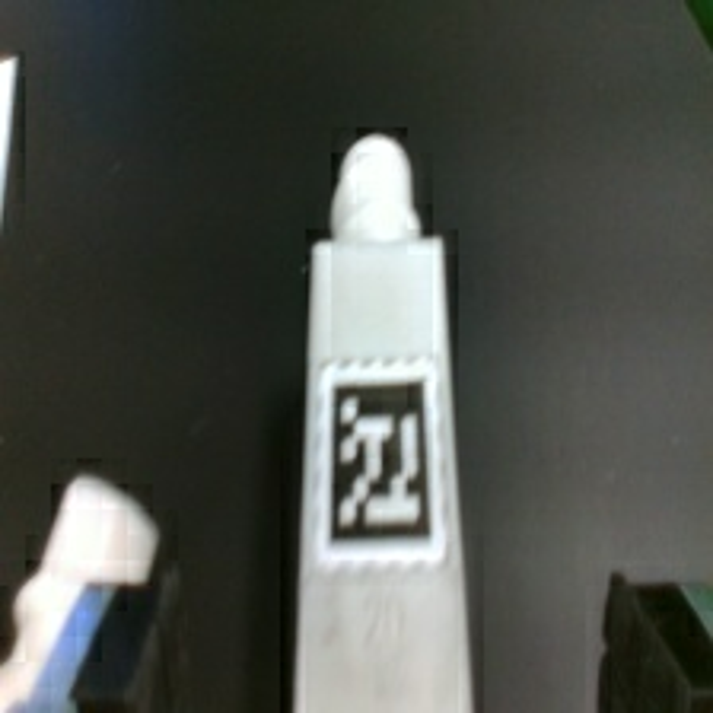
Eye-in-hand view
less depth (the spot at pixel (342, 539) vs the spot at pixel (654, 539)) ... The spot at pixel (342, 539).
depth to the spot at pixel (227, 179) ... 16.9 cm.
the spot at pixel (475, 370) range from camera ... 14.4 cm.
